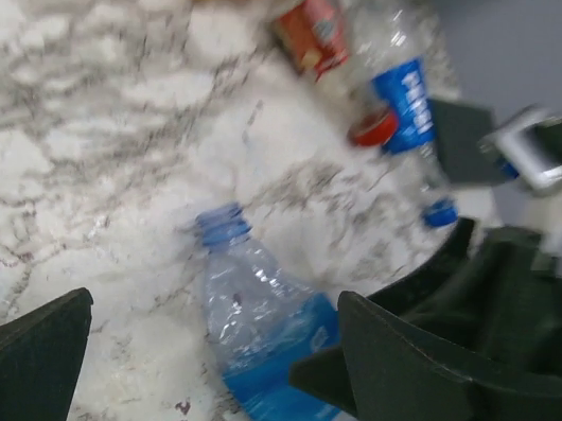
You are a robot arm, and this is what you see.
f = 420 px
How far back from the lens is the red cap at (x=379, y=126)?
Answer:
36.8 cm
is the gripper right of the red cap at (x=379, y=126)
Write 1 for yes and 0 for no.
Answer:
0
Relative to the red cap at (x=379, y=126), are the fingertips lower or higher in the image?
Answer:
lower
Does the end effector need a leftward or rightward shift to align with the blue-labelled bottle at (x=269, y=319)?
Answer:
right
